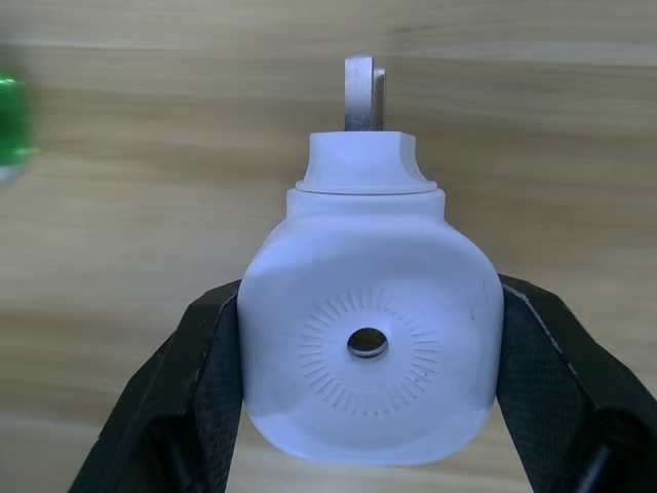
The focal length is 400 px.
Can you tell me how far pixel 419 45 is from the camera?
0.365 feet

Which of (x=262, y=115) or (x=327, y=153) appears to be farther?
(x=262, y=115)

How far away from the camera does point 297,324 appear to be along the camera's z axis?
82 mm

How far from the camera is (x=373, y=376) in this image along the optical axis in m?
0.085

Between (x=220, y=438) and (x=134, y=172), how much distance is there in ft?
0.294

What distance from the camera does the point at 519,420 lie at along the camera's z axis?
0.257 ft

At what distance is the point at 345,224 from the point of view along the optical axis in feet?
0.259

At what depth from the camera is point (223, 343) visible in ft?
0.250

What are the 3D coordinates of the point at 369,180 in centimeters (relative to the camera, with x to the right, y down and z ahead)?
(0.8, -1.4, 8.1)

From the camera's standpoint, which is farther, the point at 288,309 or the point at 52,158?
the point at 52,158

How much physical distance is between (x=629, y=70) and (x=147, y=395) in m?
0.139

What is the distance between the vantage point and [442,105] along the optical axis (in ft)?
0.370

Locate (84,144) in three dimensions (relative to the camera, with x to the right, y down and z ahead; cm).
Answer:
(-7.9, -3.4, 12.6)

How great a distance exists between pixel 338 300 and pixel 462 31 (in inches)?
3.32

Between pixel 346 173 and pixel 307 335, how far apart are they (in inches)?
1.35

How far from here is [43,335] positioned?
144 mm

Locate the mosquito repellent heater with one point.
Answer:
(370, 340)
